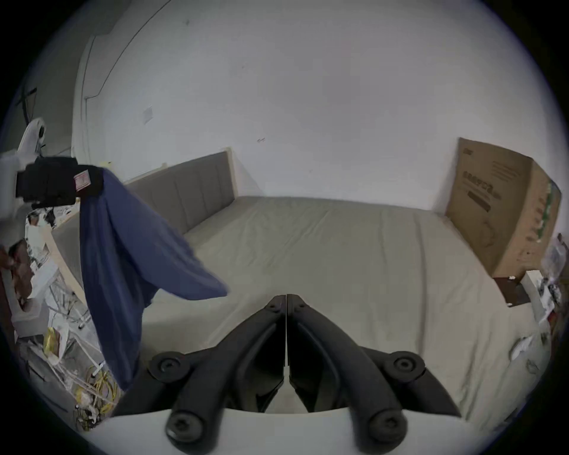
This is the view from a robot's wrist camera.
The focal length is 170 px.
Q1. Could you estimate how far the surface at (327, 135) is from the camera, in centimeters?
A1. 84.7 centimeters

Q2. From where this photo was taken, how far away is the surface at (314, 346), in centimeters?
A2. 6.2 centimeters

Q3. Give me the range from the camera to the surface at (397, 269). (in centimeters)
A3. 46.1 centimeters

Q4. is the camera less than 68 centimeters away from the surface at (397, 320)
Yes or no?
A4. yes

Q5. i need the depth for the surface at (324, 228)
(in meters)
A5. 0.721 meters

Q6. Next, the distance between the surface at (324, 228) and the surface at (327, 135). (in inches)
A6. 21.5 inches

